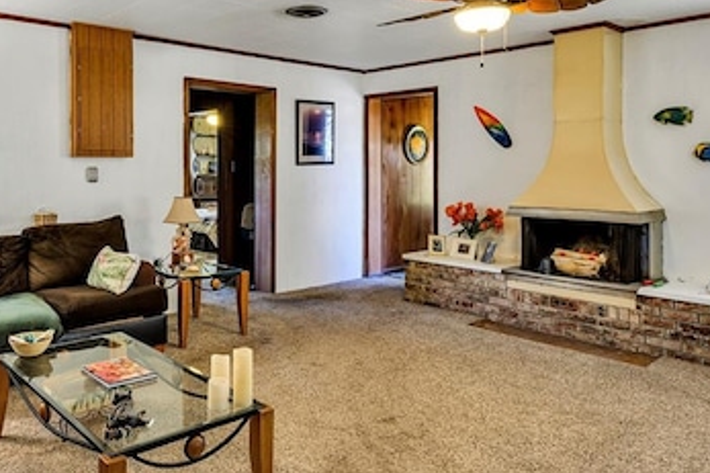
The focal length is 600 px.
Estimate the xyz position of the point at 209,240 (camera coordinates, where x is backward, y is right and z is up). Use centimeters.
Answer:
(-767, -191, -5)

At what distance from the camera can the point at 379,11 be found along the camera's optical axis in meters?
4.32

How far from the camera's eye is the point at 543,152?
19.1 feet

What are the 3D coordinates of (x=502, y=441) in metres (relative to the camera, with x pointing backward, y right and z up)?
(-3.22, 0.67, -0.96)

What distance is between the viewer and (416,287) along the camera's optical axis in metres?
6.10

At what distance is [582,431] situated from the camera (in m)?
3.41

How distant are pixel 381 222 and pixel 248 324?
2892 millimetres

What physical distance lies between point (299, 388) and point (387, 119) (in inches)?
174

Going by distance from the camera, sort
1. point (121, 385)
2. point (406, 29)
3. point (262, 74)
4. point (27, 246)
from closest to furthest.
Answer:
point (121, 385) < point (27, 246) < point (406, 29) < point (262, 74)

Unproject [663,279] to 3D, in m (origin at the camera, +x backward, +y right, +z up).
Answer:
(-5.23, 2.30, -0.29)

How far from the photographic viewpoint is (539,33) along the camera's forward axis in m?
5.42

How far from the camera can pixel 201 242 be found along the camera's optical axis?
300 inches

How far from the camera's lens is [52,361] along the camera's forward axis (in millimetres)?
2746

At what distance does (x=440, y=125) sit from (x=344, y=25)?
2.06 metres

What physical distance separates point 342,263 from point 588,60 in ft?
10.6

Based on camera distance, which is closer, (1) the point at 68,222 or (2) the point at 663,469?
(2) the point at 663,469

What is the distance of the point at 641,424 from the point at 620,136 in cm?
266

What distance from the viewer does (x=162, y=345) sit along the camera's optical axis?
13.6 feet

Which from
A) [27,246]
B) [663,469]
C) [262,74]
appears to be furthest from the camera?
[262,74]

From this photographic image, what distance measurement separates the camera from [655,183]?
17.4ft

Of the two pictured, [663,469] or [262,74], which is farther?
[262,74]

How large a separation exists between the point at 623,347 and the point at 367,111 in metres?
3.59

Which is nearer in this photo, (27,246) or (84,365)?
(84,365)
